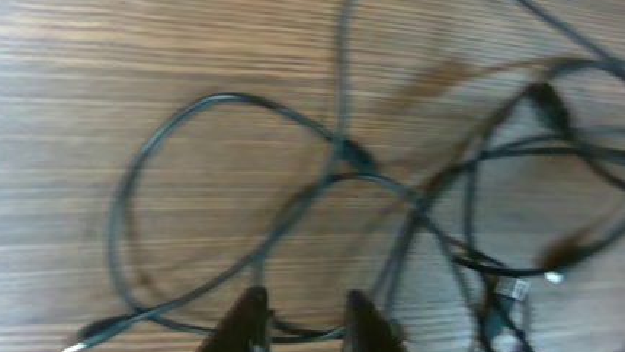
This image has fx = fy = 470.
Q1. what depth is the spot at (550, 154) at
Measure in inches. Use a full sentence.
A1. The range from the camera to the spot at (550, 154) is 10.8 inches.

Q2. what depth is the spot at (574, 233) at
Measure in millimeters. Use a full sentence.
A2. In camera coordinates, the spot at (574, 233) has a depth of 295 millimeters.

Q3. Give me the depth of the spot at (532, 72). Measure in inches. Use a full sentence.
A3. The estimated depth of the spot at (532, 72) from the camera is 10.2 inches.

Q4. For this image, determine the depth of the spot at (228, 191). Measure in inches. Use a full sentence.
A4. The spot at (228, 191) lies at roughly 9.0 inches from the camera.

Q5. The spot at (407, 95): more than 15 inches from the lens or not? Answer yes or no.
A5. no

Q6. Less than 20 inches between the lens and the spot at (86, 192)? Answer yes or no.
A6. yes

